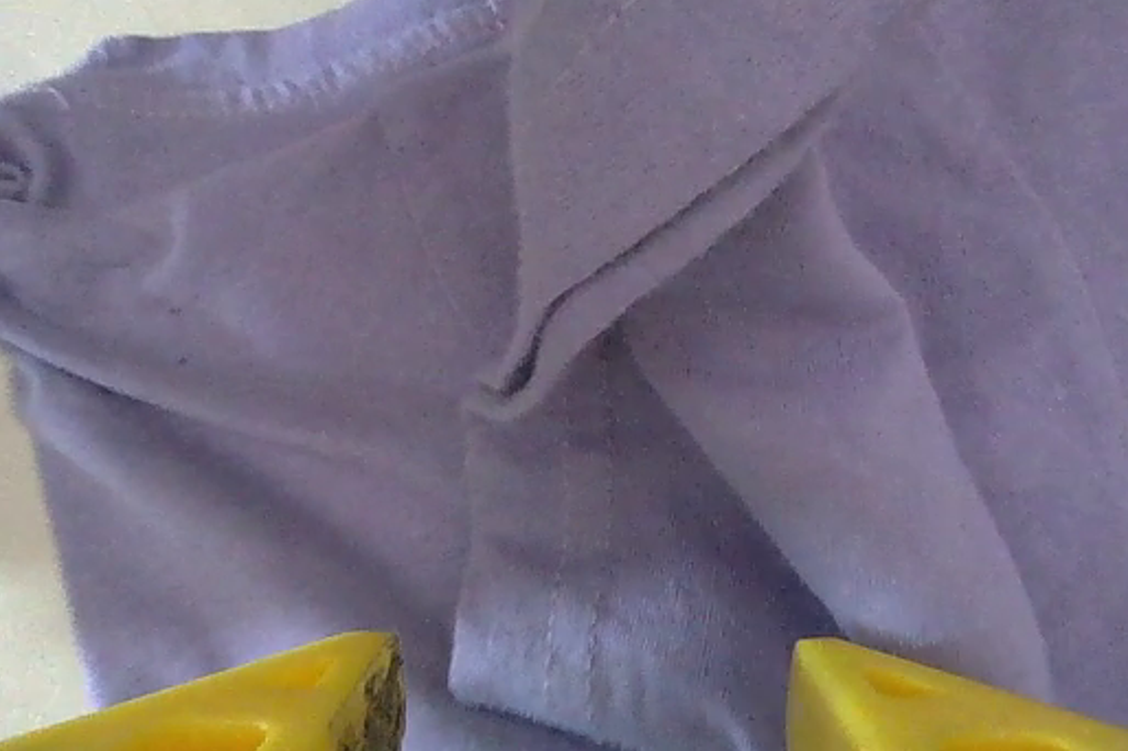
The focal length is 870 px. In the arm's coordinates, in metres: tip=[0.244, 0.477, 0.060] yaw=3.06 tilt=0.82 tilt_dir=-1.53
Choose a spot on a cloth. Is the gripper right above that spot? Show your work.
Cloth: pixel (907, 359)
Spot straight below the gripper: (620, 677)
Gap right in the image ≈ 0.038 m
Gap up in the image ≈ 0.037 m
Image right, in the arm's axes = (cos(yaw), sin(yaw)) = (cos(3.06), sin(3.06)) = (-0.997, 0.082)
Image up, in the arm's axes = (-sin(yaw), cos(yaw)) = (-0.082, -0.997)
Move = gap right × image right + gap up × image up = 0.038 × (-0.997, 0.082) + 0.037 × (-0.082, -0.997) = (-0.041, -0.034) m
Target = tip + move = (0.244, 0.477) + (-0.041, -0.034) = (0.203, 0.443) m
Length of the move = √((-0.041)² + (-0.034)²) = 0.053 m
Lined up (within 0.02 m)? 0.053 ≥ 0.02, so no
